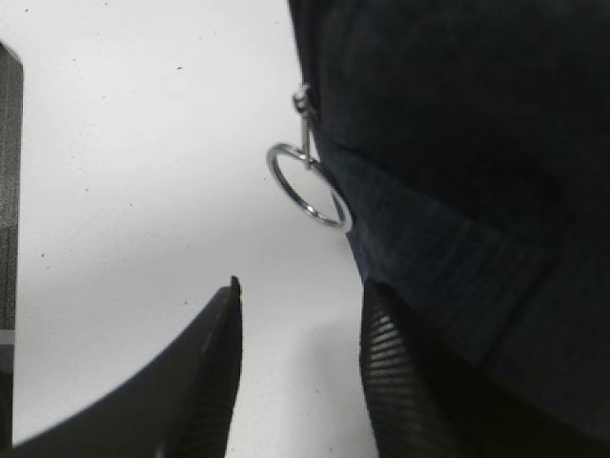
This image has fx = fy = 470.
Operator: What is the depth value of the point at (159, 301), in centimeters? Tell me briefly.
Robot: Around 18.5 cm.
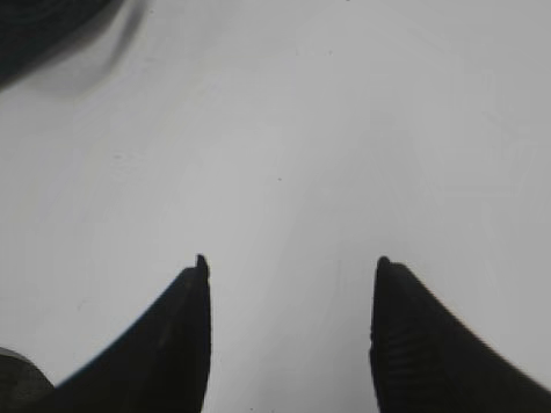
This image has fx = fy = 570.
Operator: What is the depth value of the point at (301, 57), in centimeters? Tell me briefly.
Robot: Around 46.7 cm.
